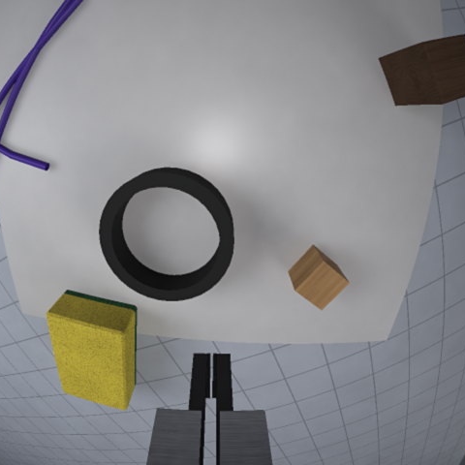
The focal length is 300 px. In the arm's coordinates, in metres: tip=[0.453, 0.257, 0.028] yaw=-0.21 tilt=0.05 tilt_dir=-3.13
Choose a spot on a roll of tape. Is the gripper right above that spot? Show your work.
Roll of tape: pixel (148, 276)
Going straight down, the gripper lands at: (218, 276)
Offset right in the picture ≈ -0.054 m
Offset up in the picture ≈ -0.010 m
Picture right, in the arm's axes = (cos(yaw), sin(yaw)) = (cos(-0.21), sin(-0.21)) = (0.978, -0.208)
Picture up, in the arm's axes = (-sin(yaw), cos(yaw)) = (0.208, 0.978)
Move = offset right × picture right + offset up × picture up = -0.054 × (0.978, -0.208) + (-0.010) × (0.208, 0.978) = (-0.055, 0.001) m
Goal = tip + move = (0.453, 0.257) + (-0.055, 0.001) = (0.398, 0.258) m
Distance to move = √((-0.055)² + 0.001²) = 0.055 m
Lined up (within 0.02 m)? 0.055 ≥ 0.02, so no
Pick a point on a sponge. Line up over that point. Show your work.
Sponge: pixel (95, 347)
Going straight down, the gripper lands at: (218, 276)
Offset right in the picture ≈ -0.099 m
Offset up in the picture ≈ -0.065 m
Picture right, in the arm's axes = (cos(yaw), sin(yaw)) = (cos(-0.21), sin(-0.21)) = (0.978, -0.208)
Picture up, in the arm's axes = (-sin(yaw), cos(yaw)) = (0.208, 0.978)
Move = offset right × picture right + offset up × picture up = -0.099 × (0.978, -0.208) + (-0.065) × (0.208, 0.978) = (-0.110, -0.043) m
Goal = tip + move = (0.453, 0.257) + (-0.110, -0.043) = (0.343, 0.214) m
Distance to move = √((-0.110)² + (-0.043)²) = 0.118 m
Lined up already (within 0.02 m)? 0.118 ≥ 0.02, so no
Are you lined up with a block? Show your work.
Block: pixel (432, 72)
Going straight down, the gripper lands at: (218, 276)
Offset right in the picture ≈ 0.121 m
Offset up in the picture ≈ 0.144 m
Picture right, in the arm's axes = (cos(yaw), sin(yaw)) = (cos(-0.21), sin(-0.21)) = (0.978, -0.208)
Picture up, in the arm's axes = (-sin(yaw), cos(yaw)) = (0.208, 0.978)
Move = offset right × picture right + offset up × picture up = 0.121 × (0.978, -0.208) + 0.144 × (0.208, 0.978) = (0.148, 0.116) m
Goal = tip + move = (0.453, 0.257) + (0.148, 0.116) = (0.601, 0.373) m
Distance to move = √(0.148² + 0.116²) = 0.188 m
Lined up (within 0.02 m)? 0.188 ≥ 0.02, so no
